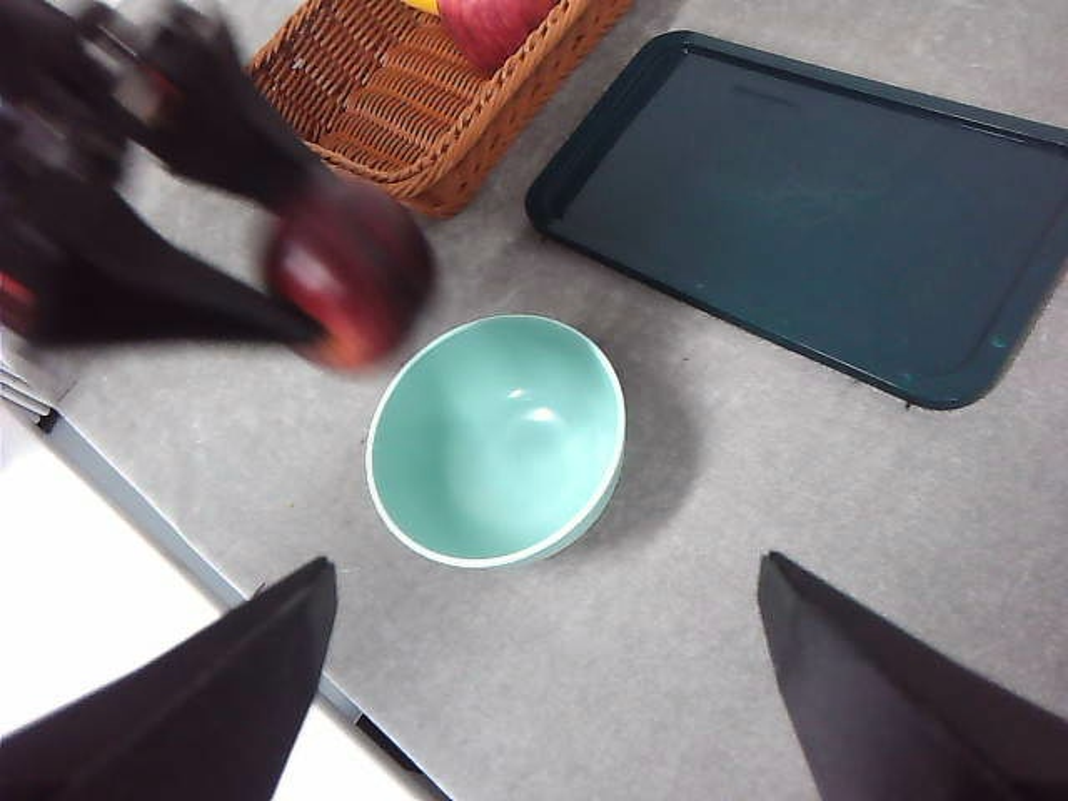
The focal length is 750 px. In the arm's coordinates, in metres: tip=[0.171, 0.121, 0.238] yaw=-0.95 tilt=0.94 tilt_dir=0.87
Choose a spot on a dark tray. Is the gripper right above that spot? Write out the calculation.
Dark tray: pixel (876, 226)
Going straight down, the gripper lands at: (716, 736)
Offset right in the image ~ 0.105 m
Offset up in the image ~ 0.232 m
Image right, in the arm's axes = (cos(yaw), sin(yaw)) = (cos(-0.95), sin(-0.95)) = (0.582, -0.813)
Image up, in the arm's axes = (-sin(yaw), cos(yaw)) = (0.813, 0.582)
Move = offset right * image right + offset up * image up = 0.105 * (0.582, -0.813) + 0.232 * (0.813, 0.582) = (0.250, 0.050) m
Goal = tip + move = (0.171, 0.121) + (0.250, 0.050) = (0.421, 0.171) m
Distance to move = sqrt(0.250**2 + 0.050**2) = 0.255 m
Lined up (within 0.02 m)? 0.255 >= 0.02, so no
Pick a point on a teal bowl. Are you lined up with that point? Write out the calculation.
Teal bowl: pixel (494, 443)
Going straight down, the gripper lands at: (716, 736)
Offset right in the image ~ -0.097 m
Offset up in the image ~ 0.139 m
Image right, in the arm's axes = (cos(yaw), sin(yaw)) = (cos(-0.95), sin(-0.95)) = (0.582, -0.813)
Image up, in the arm's axes = (-sin(yaw), cos(yaw)) = (0.813, 0.582)
Move = offset right * image right + offset up * image up = -0.097 * (0.582, -0.813) + 0.139 * (0.813, 0.582) = (0.057, 0.160) m
Goal = tip + move = (0.171, 0.121) + (0.057, 0.160) = (0.228, 0.281) m
Distance to move = sqrt(0.057**2 + 0.160**2) = 0.170 m
Lined up (within 0.02 m)? 0.170 >= 0.02, so no
